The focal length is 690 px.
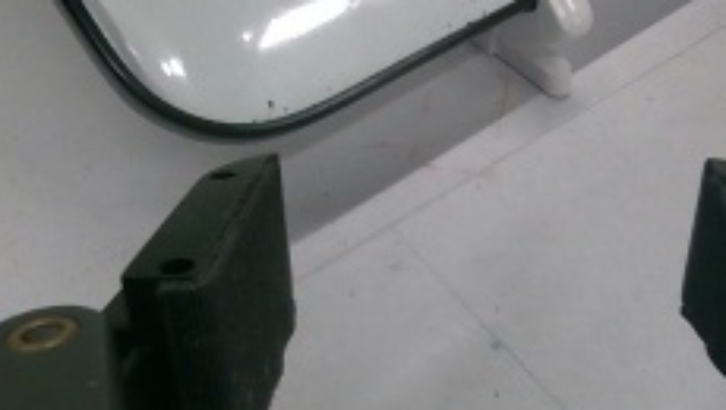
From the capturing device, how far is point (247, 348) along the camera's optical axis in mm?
89

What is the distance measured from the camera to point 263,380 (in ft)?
0.310

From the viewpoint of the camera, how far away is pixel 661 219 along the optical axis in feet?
0.585

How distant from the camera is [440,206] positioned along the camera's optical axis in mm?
183

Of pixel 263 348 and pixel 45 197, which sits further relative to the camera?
pixel 45 197

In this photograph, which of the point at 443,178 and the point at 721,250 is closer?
the point at 721,250

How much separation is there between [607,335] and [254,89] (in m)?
0.099

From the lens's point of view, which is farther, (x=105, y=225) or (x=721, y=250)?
(x=105, y=225)

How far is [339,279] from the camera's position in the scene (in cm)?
16.9

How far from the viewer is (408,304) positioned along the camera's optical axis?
16.4 centimetres

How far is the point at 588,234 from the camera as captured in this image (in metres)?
0.176

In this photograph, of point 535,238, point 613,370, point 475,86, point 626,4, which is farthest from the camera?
point 626,4

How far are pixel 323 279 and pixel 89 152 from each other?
0.250ft

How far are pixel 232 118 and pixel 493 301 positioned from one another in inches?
2.88

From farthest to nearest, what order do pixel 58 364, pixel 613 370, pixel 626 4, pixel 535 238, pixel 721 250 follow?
pixel 626 4, pixel 535 238, pixel 613 370, pixel 721 250, pixel 58 364

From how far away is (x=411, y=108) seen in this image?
0.206m

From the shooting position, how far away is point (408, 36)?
0.172 meters

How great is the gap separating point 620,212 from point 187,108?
11.2cm

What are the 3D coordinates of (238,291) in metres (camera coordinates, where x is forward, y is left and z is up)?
(0.087, 0.015, -0.011)

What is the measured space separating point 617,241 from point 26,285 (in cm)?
14.6

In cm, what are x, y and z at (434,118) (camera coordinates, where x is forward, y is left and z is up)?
(20.3, -2.1, 2.5)

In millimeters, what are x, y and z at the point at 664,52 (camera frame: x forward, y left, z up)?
(221, -100, 51)

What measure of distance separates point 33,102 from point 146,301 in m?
0.152
